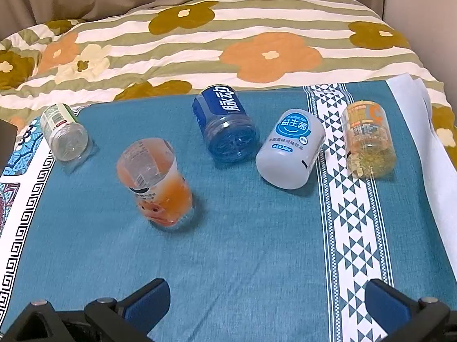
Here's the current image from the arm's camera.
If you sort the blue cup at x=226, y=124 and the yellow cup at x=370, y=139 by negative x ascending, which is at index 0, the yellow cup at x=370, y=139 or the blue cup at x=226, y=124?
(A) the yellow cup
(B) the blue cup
(A)
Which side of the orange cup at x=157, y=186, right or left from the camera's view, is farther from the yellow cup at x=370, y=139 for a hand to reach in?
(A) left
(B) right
(A)
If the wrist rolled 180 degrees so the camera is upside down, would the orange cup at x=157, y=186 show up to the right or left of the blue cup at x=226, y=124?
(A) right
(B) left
(A)
